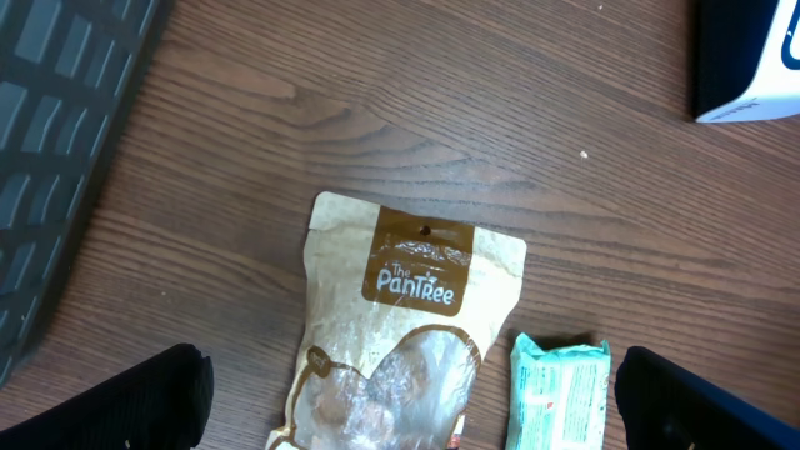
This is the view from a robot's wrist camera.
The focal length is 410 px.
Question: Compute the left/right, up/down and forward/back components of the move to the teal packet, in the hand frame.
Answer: 11.3 cm to the right, 15.2 cm down, 14.1 cm forward

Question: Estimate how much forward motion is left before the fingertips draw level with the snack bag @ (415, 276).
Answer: 15.6 cm

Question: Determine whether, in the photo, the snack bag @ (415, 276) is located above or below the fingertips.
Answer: above

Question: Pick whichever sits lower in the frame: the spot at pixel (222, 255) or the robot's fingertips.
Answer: the robot's fingertips

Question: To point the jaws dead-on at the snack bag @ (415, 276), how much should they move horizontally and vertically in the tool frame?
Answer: 0.9 cm to the right, 7.7 cm down

